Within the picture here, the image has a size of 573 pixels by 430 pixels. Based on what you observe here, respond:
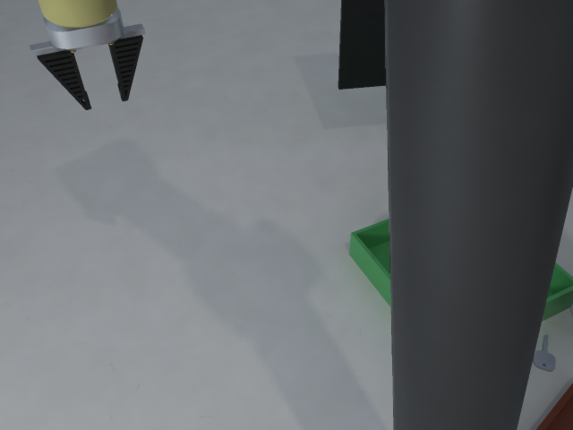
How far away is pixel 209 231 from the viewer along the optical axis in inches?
33.84

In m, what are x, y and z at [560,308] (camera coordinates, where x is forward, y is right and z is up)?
(0.707, 0.374, -0.128)

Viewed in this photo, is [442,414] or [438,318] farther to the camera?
[442,414]

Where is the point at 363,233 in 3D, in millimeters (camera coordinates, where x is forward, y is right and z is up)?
(782, 116, -28)

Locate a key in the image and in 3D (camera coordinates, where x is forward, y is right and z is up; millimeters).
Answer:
(544,357), at (662, 330, -183)

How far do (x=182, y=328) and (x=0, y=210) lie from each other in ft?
1.462

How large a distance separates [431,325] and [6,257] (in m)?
0.787

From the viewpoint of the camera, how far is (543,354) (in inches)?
26.22

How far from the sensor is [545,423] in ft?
1.909

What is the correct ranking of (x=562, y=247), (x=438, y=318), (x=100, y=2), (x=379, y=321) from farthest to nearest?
(x=562, y=247), (x=379, y=321), (x=100, y=2), (x=438, y=318)

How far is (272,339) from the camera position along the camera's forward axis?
0.701m

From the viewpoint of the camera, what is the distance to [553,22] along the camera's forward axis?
149 mm

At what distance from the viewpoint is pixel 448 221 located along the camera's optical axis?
19.8cm

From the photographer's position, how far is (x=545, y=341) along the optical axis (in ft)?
2.231

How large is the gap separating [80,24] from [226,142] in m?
0.616

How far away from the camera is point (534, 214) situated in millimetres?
191

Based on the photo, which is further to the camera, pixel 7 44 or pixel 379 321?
pixel 7 44

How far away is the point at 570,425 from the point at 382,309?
0.847 ft
